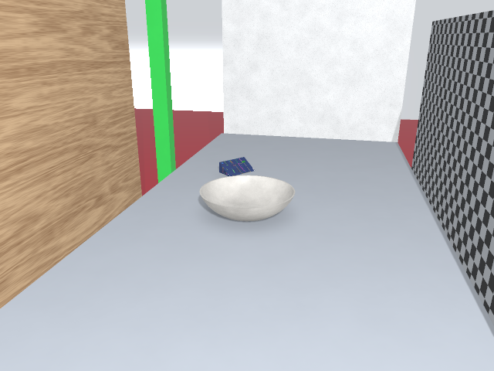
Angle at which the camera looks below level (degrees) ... 20
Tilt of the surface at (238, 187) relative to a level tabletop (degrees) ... 49
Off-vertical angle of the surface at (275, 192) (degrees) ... 42
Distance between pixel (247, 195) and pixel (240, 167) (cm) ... 21
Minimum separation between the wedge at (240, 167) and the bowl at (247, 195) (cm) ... 14
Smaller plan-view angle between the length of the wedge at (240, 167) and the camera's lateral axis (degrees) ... 39
